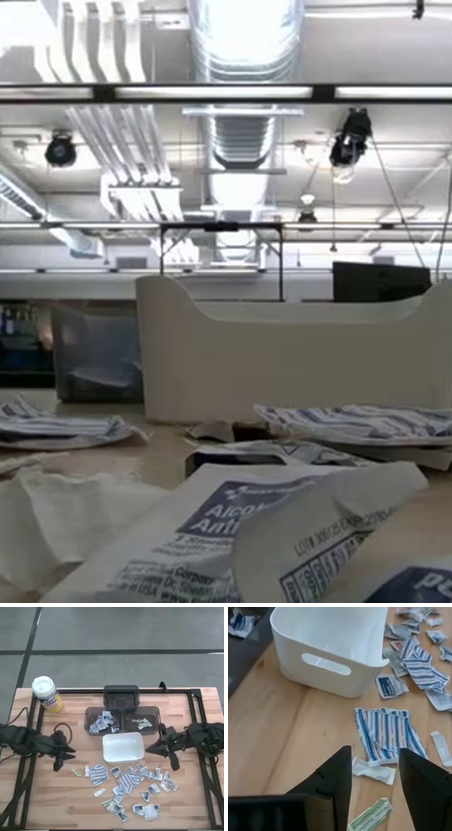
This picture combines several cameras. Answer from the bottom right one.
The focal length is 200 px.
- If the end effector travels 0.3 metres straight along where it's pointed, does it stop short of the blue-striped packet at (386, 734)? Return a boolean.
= false
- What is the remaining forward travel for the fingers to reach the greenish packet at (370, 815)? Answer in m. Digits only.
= 0.08
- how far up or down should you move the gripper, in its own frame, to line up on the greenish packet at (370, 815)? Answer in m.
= down 0.13
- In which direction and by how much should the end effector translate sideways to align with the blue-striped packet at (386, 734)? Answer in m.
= right 0.03
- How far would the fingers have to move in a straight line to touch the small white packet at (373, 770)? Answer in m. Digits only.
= 0.15
